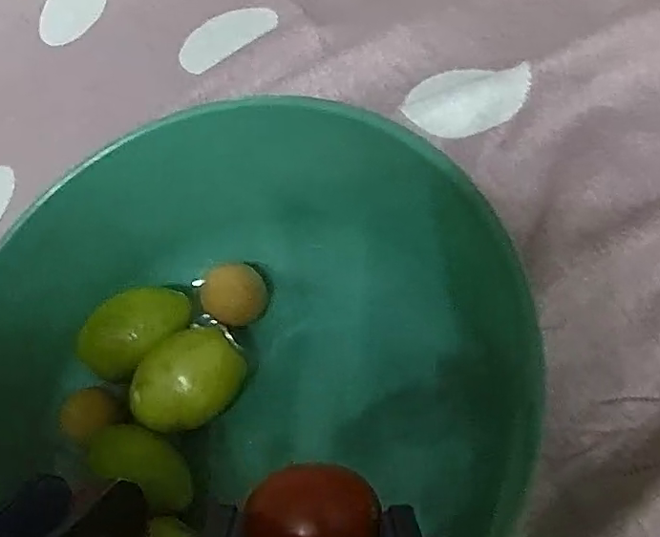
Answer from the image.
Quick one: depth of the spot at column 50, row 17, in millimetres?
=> 433mm or so.
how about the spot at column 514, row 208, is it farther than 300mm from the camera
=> Nope
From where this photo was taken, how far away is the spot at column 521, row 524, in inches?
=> Roughly 4.0in from the viewpoint.
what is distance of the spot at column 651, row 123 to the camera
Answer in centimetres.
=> Approximately 25.0cm.
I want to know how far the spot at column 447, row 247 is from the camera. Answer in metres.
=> About 0.173m from the camera.
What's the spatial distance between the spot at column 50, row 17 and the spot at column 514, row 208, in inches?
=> 16.5in
